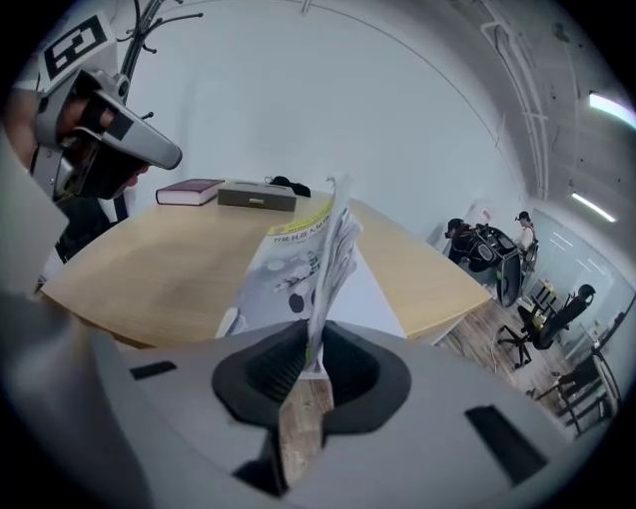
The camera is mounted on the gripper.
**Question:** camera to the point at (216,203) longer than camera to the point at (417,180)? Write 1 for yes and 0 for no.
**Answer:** 0

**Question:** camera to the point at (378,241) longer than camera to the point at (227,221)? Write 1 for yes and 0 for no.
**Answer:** 1

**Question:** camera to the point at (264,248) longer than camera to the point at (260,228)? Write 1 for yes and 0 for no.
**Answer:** 0

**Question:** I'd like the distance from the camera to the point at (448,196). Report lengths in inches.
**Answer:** approximately 50.1 inches

